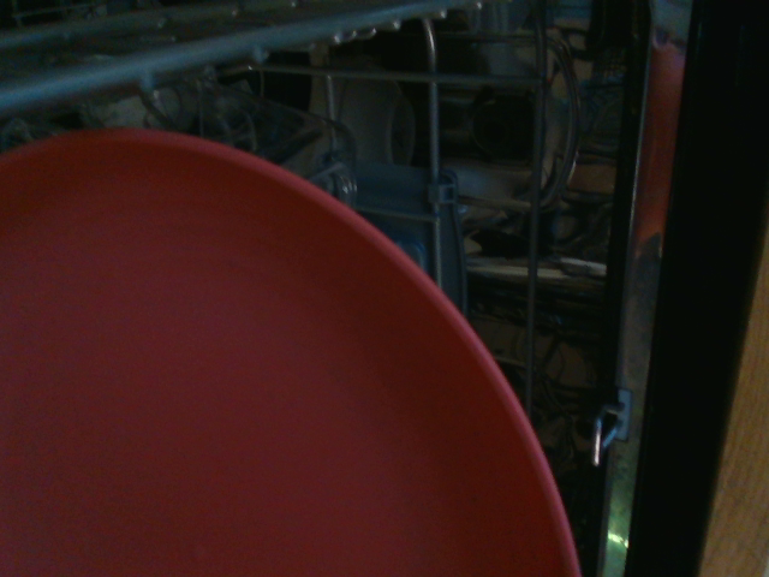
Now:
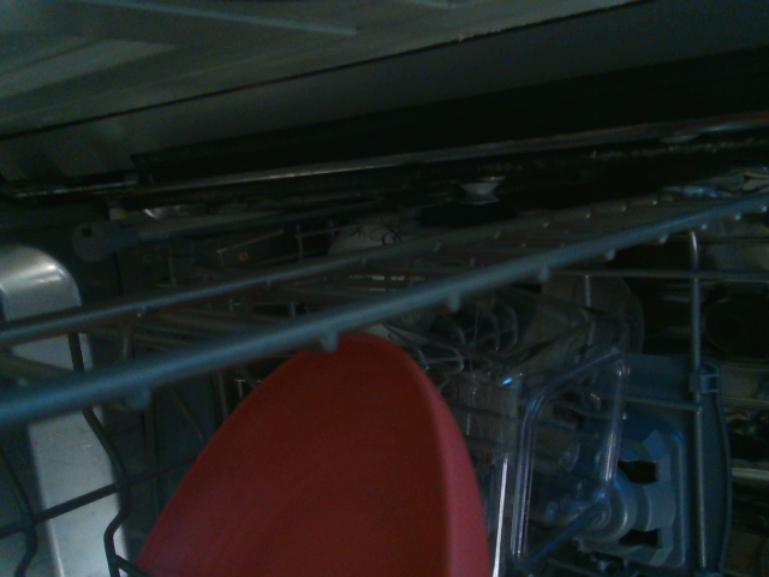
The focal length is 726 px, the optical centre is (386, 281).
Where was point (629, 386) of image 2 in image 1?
[371, 198]
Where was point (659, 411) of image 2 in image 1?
[402, 223]
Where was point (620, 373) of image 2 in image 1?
[347, 189]
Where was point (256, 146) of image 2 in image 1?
out of view
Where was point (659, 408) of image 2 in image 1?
[402, 219]
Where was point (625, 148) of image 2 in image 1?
out of view
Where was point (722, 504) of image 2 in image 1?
[457, 305]
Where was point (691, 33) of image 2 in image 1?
out of view
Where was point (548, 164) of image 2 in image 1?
out of view
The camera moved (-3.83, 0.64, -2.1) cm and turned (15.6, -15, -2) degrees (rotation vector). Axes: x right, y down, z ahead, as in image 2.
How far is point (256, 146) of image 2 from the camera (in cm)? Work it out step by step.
Match in image 1: out of view, so can't triangulate
Estimated depth ≈ 53.9 cm
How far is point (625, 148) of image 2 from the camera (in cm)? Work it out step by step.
Match in image 1: out of view, so can't triangulate
Estimated depth ≈ 37.1 cm
